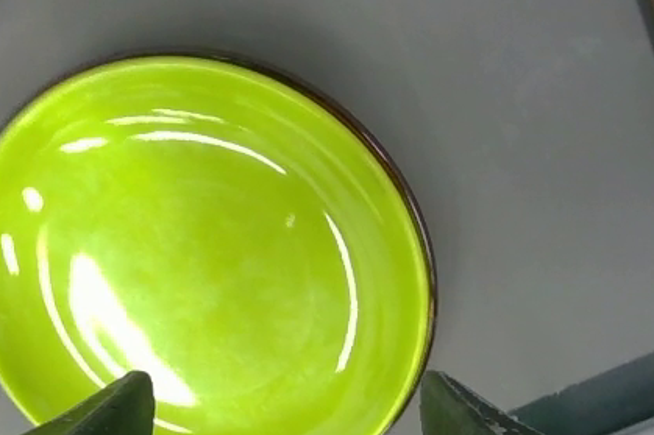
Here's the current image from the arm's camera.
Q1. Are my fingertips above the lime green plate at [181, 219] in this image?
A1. No.

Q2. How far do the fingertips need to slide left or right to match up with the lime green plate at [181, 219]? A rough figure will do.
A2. About 3 cm to the left.

